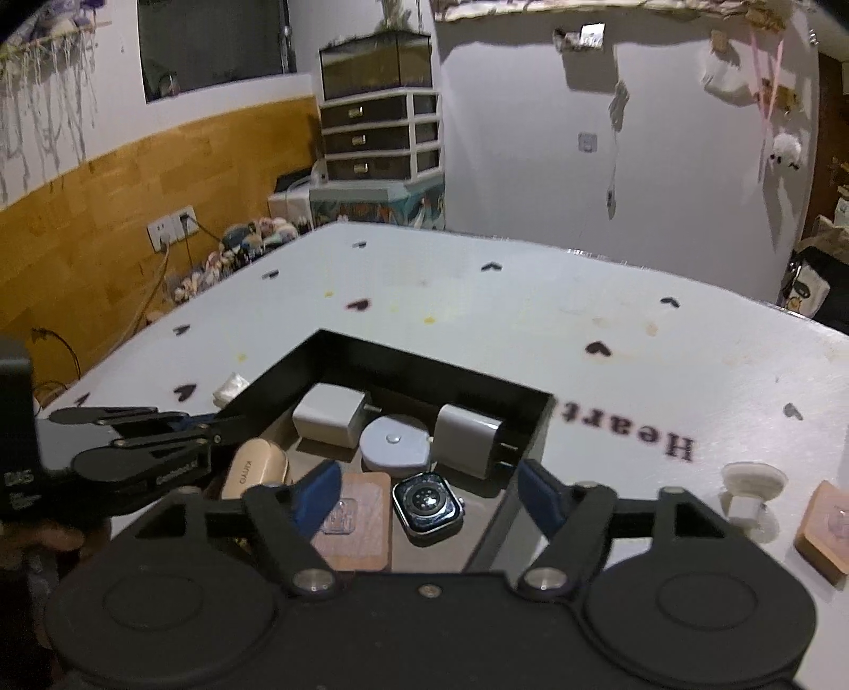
With the origin at the white suction cup and x increasing to the right in the image, is the round white puck's x coordinate positive or negative? negative
Splitting the photo down the middle, which half would be safe to throw away if the white suction cup is needed, left or right? left
